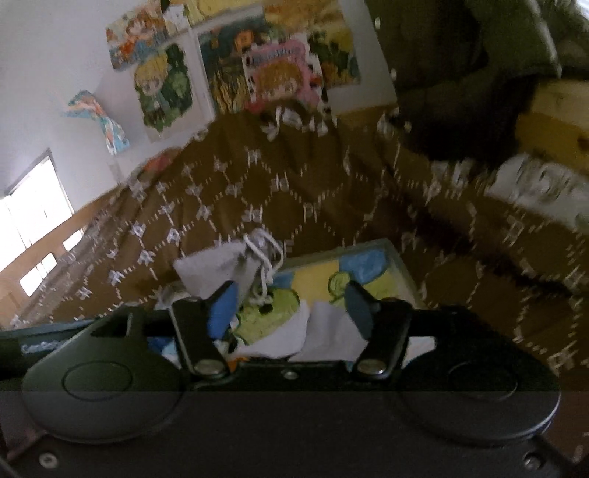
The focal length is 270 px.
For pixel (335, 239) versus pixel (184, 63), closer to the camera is pixel (335, 239).
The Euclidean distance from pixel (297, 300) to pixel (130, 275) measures 246 mm.
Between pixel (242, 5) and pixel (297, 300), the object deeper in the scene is pixel (242, 5).
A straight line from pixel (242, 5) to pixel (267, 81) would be 301 mm long.
